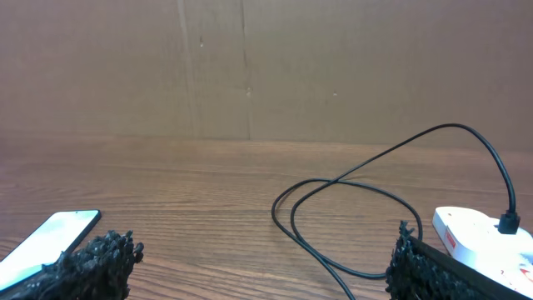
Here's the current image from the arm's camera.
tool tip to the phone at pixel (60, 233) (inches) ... 16.0
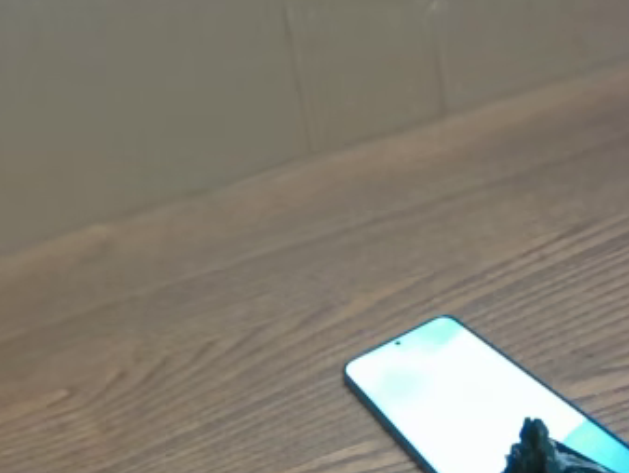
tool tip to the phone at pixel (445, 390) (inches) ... 9.7
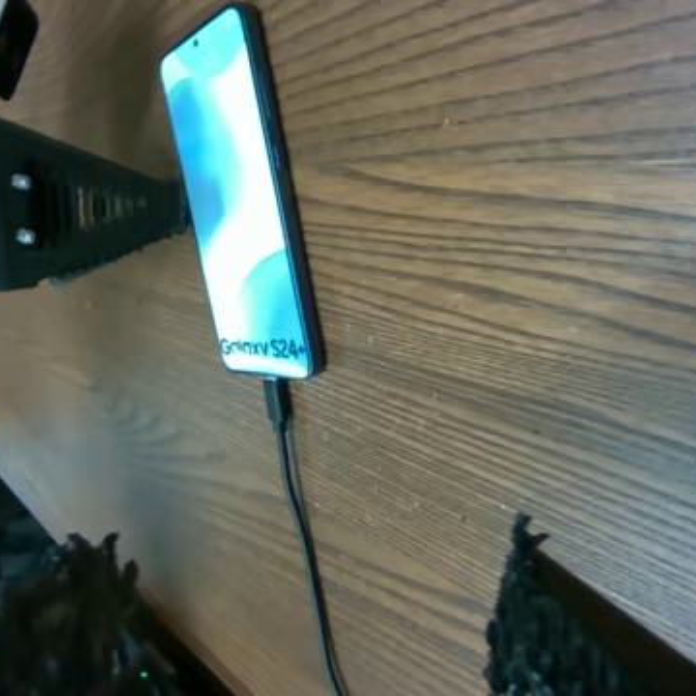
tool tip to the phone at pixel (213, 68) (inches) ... 9.4
